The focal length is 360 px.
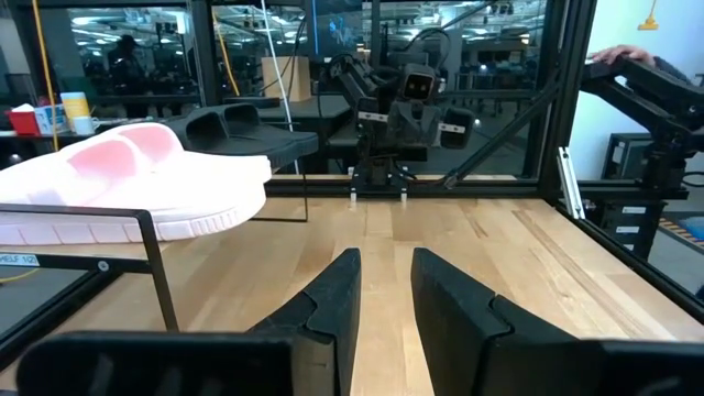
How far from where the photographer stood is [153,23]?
3050 millimetres

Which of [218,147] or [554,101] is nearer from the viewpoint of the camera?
[218,147]

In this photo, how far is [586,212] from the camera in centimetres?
73.6

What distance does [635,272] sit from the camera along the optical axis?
488 mm

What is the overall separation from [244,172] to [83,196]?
0.409ft

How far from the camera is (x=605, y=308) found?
0.405 metres

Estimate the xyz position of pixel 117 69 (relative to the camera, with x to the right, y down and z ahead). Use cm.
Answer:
(-208.9, -115.8, 309.4)

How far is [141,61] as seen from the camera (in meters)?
3.094

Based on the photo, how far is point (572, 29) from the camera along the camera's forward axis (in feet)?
2.099

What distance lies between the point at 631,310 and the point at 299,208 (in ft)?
1.788

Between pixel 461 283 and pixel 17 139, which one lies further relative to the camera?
pixel 17 139

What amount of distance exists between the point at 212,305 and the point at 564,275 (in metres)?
0.455

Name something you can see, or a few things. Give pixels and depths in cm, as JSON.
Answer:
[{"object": "pink slide", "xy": [131, 180], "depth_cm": 31.7}]

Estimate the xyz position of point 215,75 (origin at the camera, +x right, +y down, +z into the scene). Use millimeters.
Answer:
(-452, -408, 1143)

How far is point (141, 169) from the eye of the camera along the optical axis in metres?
0.331

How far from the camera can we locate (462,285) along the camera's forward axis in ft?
0.254

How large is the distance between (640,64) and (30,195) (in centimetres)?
92.6

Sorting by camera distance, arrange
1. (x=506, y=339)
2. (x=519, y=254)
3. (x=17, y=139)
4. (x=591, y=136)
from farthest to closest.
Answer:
1. (x=591, y=136)
2. (x=17, y=139)
3. (x=519, y=254)
4. (x=506, y=339)
